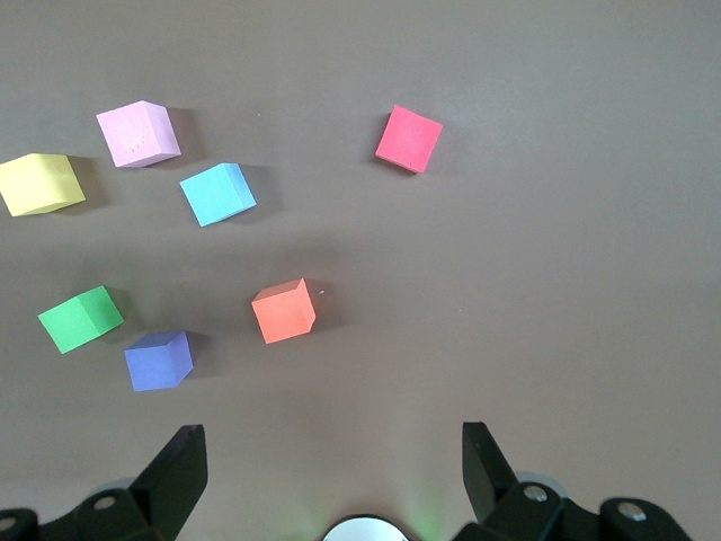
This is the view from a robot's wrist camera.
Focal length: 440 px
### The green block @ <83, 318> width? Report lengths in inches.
2.3

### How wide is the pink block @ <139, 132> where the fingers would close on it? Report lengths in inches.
3.0

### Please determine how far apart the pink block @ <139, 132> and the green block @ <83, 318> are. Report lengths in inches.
9.7

